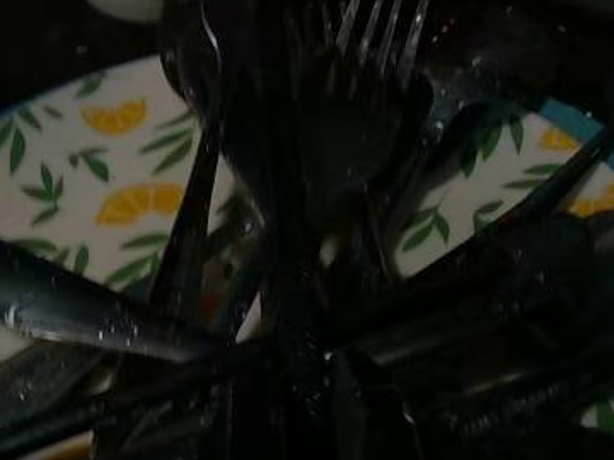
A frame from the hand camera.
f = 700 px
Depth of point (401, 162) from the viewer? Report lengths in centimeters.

about 15.8 cm

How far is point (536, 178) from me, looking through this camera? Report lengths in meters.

about 0.184 m

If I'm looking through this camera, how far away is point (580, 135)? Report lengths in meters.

about 0.191 m

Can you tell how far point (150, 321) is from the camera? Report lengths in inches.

about 4.3 in

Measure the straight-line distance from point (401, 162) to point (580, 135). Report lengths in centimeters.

about 6.1 cm

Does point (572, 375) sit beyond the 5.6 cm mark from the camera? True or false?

true

